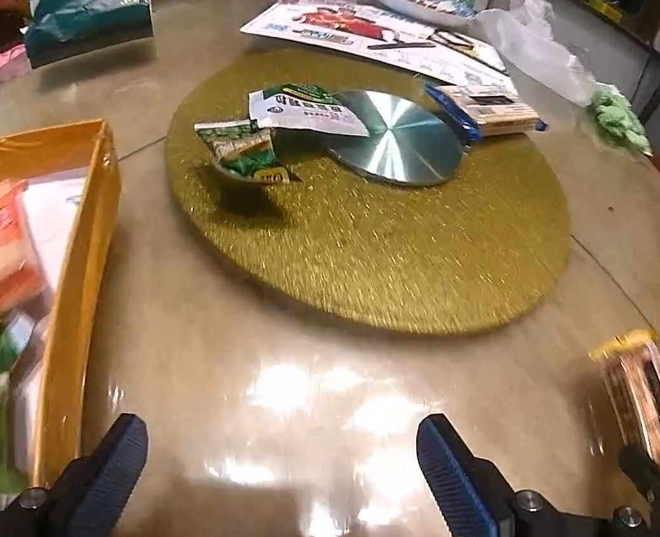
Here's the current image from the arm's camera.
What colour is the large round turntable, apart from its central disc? Gold
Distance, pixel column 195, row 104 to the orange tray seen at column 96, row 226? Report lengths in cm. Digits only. 16.2
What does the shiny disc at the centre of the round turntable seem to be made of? Metal or glass
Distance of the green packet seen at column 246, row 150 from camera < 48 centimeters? Yes.
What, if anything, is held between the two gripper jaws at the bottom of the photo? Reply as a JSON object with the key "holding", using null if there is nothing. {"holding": null}
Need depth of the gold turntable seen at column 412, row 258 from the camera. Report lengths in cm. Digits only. 22.1
